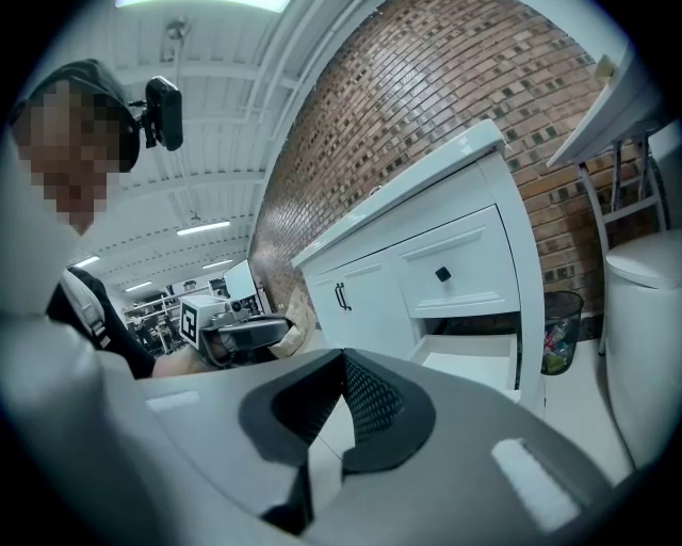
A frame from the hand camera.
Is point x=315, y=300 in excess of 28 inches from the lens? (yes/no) yes
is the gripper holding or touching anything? no, it looks empty
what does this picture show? a fisheye view from a gripper facing a white cabinet with an open lower drawer against a brick wall, with a person in a cap off to the left.
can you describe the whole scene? a white cabinet with dark handles stands against a brick wall, and its lower drawer is pulled open. to the right there's a dark mesh bin with some trash in it and a white rounded container. on the left a person with a blurred face wears a dark cap with a device attached, and another gripper-like device with a black and white marker is nearby under a white ceiling with strip lights.
